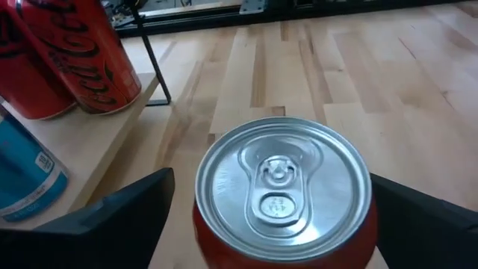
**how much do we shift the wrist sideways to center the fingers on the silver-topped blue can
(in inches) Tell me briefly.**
Estimate: 6 in to the left.

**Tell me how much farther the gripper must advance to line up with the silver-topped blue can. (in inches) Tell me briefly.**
The silver-topped blue can is 2 in ahead.

